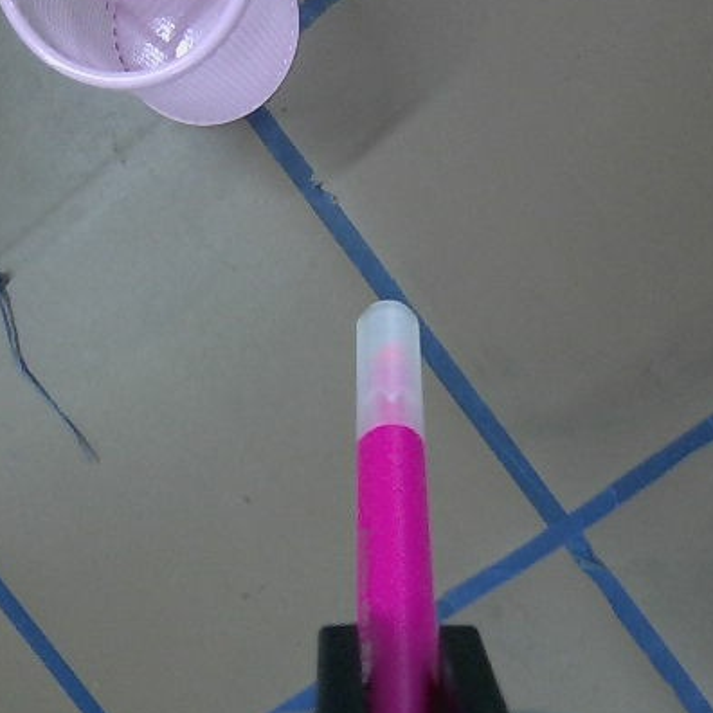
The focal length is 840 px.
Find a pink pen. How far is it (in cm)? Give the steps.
Location: (395, 555)
Edge pixels: (358, 557), (430, 553)
Size in the image = sqrt((430 - 358)^2 + (557 - 553)^2) = 72 px
True size ≈ 1.5 cm
Depth = focal length * true size / size in the image = 840 * 1.5 / 72 = 17.5 cm
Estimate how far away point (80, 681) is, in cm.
41.3
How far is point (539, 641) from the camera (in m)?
0.381
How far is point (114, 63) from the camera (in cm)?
35.0
